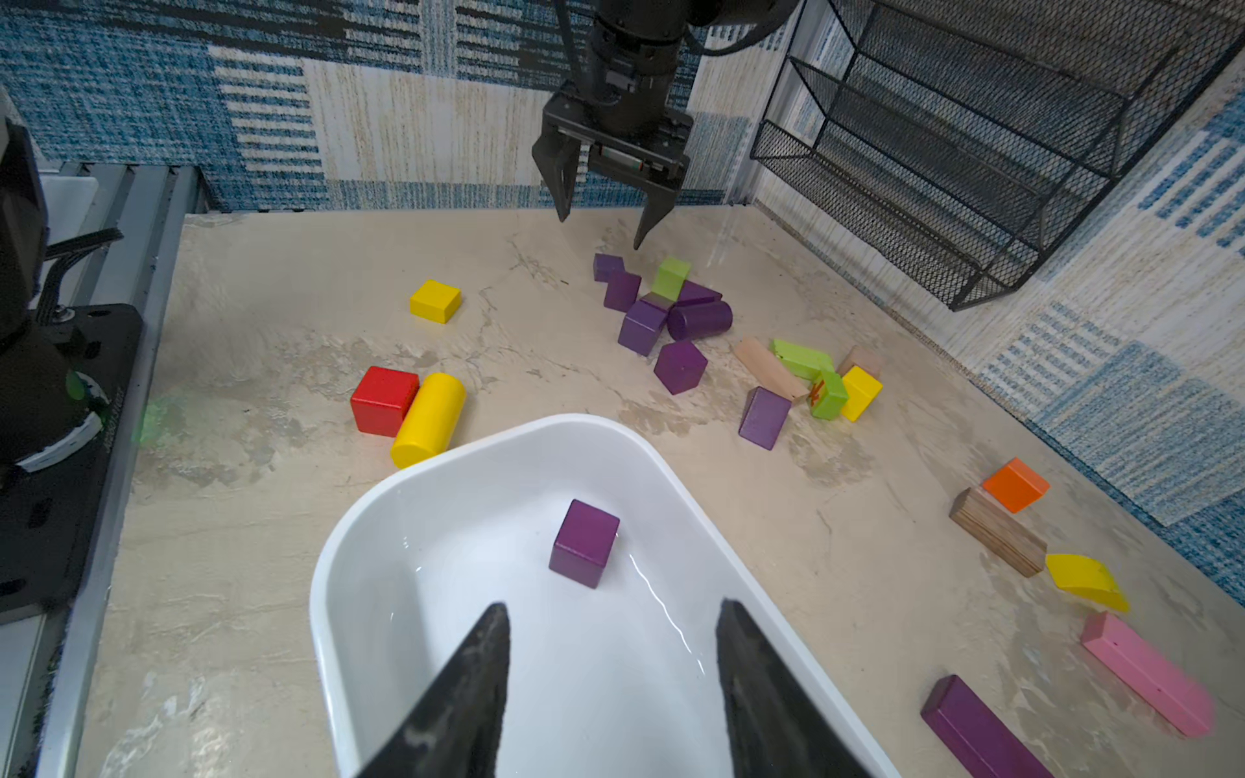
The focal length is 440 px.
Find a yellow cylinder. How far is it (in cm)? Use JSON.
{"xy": [430, 423], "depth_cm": 26.5}
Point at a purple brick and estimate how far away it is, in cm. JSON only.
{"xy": [590, 528], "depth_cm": 24.0}
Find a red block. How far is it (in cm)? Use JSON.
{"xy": [386, 390], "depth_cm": 27.2}
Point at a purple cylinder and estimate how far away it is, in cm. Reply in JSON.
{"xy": [702, 319], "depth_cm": 41.1}
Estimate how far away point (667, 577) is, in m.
0.25
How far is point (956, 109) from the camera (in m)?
0.49
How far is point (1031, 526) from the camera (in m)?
0.36
